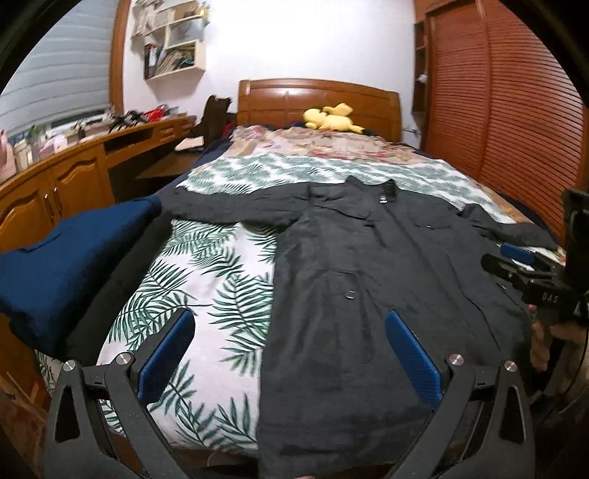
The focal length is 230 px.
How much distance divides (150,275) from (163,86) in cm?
210.3

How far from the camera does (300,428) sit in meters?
0.122

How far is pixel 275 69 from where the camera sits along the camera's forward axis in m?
1.444

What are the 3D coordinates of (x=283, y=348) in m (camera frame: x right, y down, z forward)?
(-0.005, 0.084, 0.180)

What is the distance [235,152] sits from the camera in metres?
1.024

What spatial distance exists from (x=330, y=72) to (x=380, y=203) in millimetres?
1653

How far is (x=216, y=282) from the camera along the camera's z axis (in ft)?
0.890

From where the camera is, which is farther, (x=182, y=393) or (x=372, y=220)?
(x=372, y=220)

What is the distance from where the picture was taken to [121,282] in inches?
8.74

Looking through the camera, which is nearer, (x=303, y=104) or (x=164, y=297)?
(x=164, y=297)

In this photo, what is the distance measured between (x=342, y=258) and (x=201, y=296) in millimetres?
200

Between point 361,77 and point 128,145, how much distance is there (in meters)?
1.819

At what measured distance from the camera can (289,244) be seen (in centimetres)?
33.8

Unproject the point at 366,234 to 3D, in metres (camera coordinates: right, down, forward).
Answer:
(0.132, -0.025, 0.374)

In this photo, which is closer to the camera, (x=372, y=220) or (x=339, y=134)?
(x=372, y=220)

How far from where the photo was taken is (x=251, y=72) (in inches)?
56.96

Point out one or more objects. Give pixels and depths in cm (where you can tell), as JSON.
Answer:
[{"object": "leaf-print bed cover", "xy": [206, 280], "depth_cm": 27.2}, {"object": "large black zip jacket", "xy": [368, 280], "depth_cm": 27.6}, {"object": "yellow plush toy", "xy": [331, 116], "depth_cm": 147.2}, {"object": "slatted wardrobe", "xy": [515, 111]}]

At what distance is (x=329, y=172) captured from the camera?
746 millimetres
